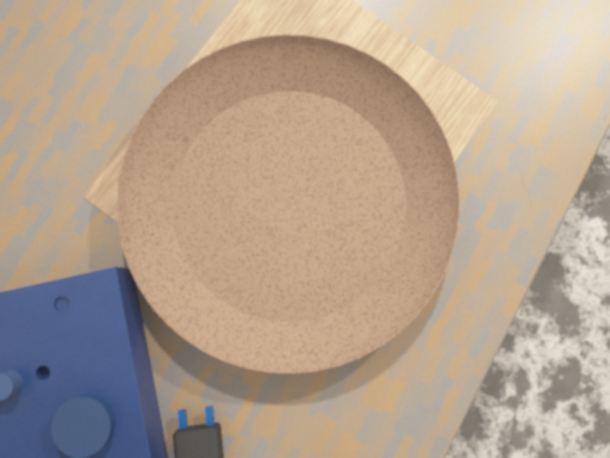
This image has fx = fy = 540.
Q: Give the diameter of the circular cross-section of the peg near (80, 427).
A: About 1.7 inches
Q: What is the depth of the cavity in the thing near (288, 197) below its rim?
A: About 1.2 inches
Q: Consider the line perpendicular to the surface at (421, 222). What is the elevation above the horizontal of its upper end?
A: About 56°
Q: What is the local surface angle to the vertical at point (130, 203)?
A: About 47°
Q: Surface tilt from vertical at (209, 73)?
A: About 49°
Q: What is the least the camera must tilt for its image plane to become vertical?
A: About 83°
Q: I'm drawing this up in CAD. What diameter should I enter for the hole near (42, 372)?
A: About 0.4 inches
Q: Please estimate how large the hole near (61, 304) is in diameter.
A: About 0.5 inches
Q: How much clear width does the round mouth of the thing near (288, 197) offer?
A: About 10.8 inches
